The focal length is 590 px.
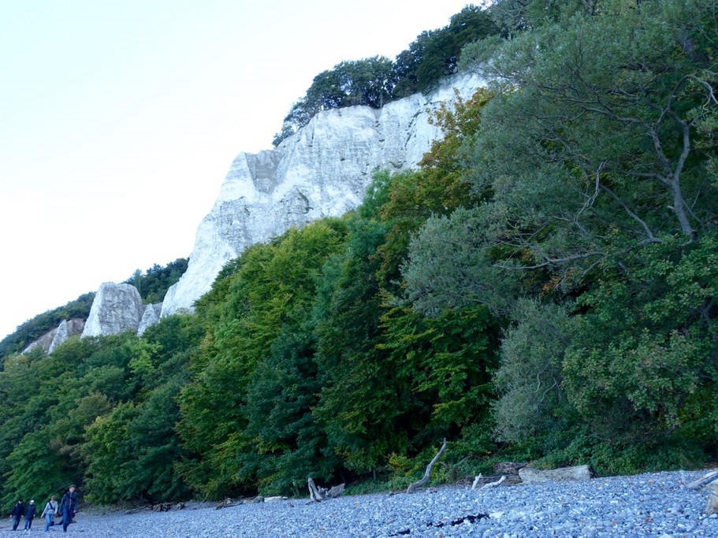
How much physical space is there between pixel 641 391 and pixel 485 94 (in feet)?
56.6

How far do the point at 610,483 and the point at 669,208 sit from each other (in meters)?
7.89

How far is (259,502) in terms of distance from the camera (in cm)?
2521

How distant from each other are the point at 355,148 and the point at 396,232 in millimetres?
41623

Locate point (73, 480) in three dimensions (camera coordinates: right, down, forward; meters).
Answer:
(-18.68, 13.82, 38.63)

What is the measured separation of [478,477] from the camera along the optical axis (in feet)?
53.1

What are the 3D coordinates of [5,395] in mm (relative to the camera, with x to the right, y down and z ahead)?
(-30444, 10869, 50822)

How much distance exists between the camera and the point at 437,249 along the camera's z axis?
1738 centimetres

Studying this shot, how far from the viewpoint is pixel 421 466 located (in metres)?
20.3

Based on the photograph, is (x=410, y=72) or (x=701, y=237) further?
(x=410, y=72)

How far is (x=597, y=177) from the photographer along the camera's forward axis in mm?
15202

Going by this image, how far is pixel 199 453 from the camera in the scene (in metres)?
32.7

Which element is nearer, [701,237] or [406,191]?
[701,237]

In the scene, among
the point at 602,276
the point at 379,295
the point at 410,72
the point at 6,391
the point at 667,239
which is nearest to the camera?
the point at 667,239

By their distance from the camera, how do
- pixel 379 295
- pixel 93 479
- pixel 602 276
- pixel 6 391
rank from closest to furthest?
1. pixel 602 276
2. pixel 379 295
3. pixel 93 479
4. pixel 6 391

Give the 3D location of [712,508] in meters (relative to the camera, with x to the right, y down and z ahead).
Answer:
(4.72, 3.20, 7.96)

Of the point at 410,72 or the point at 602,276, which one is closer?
the point at 602,276

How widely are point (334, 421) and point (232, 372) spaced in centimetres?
1013

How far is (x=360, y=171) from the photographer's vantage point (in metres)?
63.4

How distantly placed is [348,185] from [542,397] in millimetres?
49558

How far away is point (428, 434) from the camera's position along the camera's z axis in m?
22.7

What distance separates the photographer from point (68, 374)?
48979 mm

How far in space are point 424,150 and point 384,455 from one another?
3859 cm
